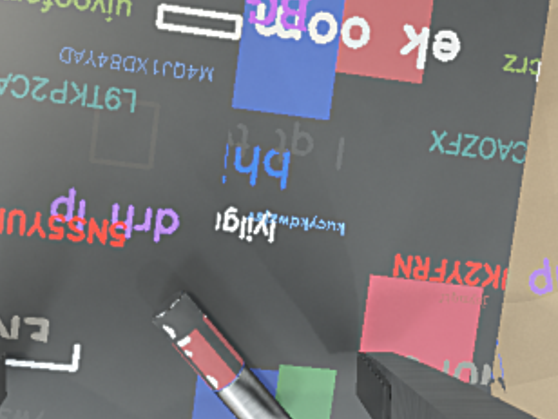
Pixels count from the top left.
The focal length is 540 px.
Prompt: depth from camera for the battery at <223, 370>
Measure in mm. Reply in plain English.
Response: Seen from the camera, the battery at <223, 370> lies at a depth of 131 millimeters.

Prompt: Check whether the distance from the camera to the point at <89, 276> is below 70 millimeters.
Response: No.

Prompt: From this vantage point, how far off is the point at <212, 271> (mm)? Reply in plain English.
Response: The z-distance from the camera to the point at <212, 271> is 138 millimeters.

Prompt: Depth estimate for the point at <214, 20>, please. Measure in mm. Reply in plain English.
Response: The point at <214, 20> is at a depth of 131 millimeters.

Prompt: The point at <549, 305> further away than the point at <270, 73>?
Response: Yes.

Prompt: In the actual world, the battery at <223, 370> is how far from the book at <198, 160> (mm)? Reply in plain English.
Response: Between the battery at <223, 370> and the book at <198, 160>, the distance is 51 millimeters.

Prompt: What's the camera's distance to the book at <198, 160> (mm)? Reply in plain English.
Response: The estimated depth of the book at <198, 160> from the camera is 134 millimeters.

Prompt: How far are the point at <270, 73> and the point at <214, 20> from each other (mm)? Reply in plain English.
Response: Straight-line distance, the point at <270, 73> to the point at <214, 20>: 19 millimeters.

